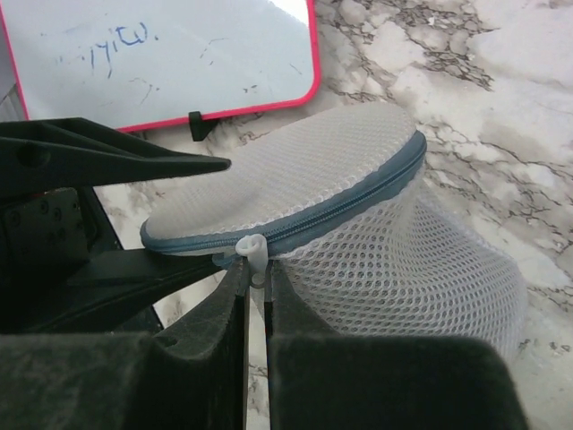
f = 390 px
does the spot at pixel [333, 185] sit further than 200 mm away from the lens -> no
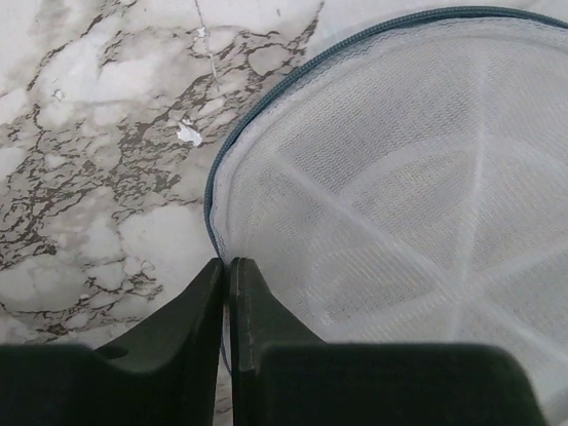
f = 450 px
does the spot at pixel [178, 341] sit further than 100 mm away from the lens -> no
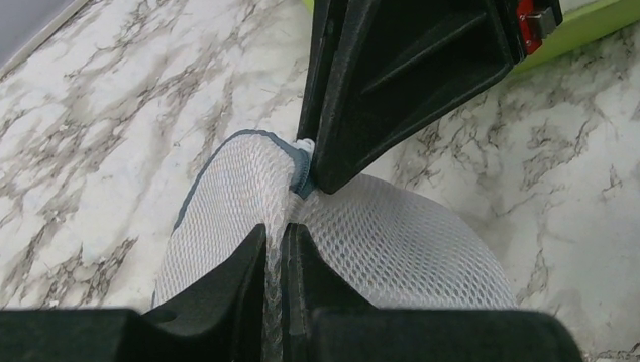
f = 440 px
does the spot at pixel [304, 300] sit further than 100 mm away from the lens -> no
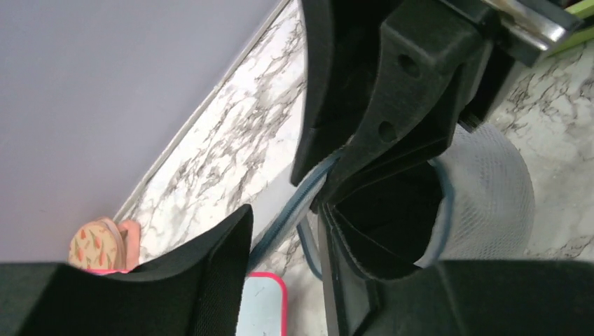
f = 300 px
does the spot at pixel [93, 193] sit further than 1000 mm away from the lens -> no
